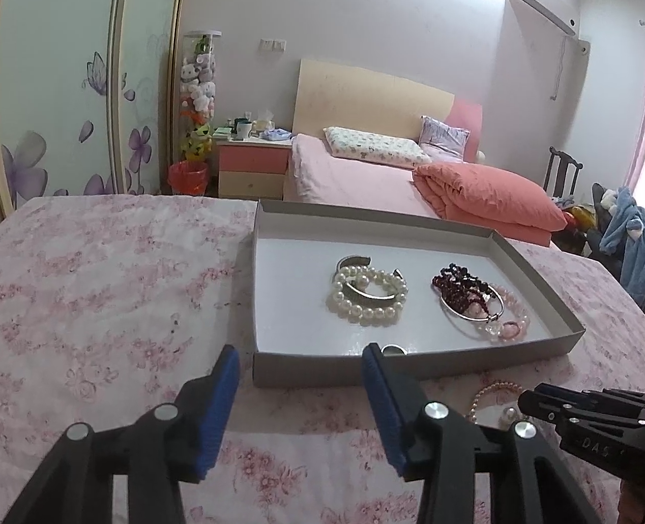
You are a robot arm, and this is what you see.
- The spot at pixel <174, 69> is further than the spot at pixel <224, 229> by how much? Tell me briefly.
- About 1.31 meters further away.
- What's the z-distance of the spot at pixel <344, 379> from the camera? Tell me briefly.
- 0.19 meters or so.
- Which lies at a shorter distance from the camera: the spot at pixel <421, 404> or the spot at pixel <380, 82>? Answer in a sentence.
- It's the spot at pixel <421, 404>.
